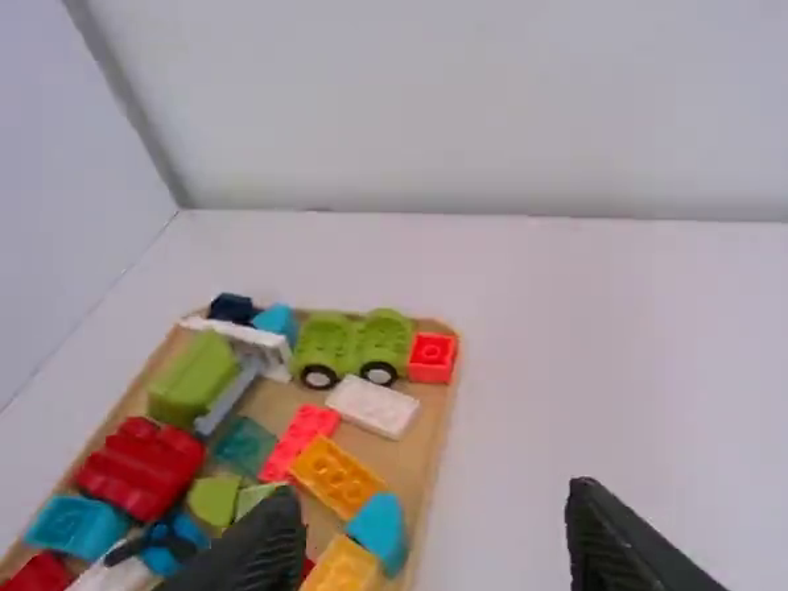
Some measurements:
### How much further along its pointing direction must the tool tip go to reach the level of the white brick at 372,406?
242 millimetres

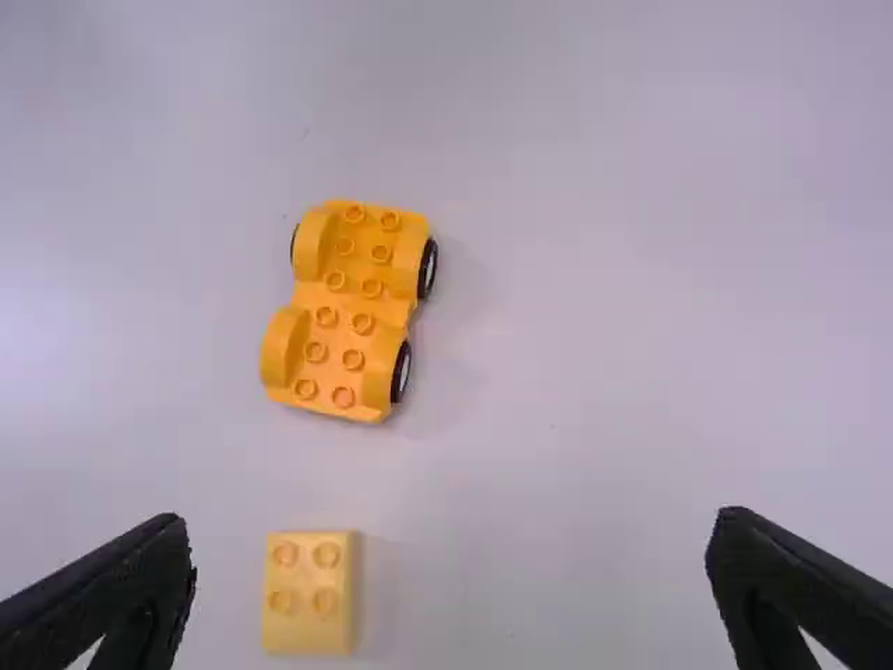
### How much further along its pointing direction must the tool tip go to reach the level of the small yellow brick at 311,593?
71 millimetres

